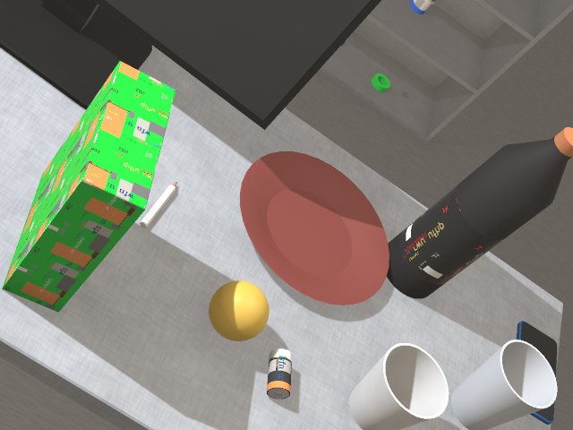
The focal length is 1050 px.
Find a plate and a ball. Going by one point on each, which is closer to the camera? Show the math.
Plate: at (314, 227), depth ≈ 134.3 cm
Ball: at (238, 311), depth ≈ 113.0 cm
Comparison: 113.0 < 134.3
Answer: ball
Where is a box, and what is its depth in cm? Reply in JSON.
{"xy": [91, 188], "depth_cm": 92.5}
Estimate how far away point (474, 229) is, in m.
1.268
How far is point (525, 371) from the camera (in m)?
1.304
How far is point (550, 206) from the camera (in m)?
3.214
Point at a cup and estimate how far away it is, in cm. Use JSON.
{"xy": [407, 385], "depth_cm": 123.7}
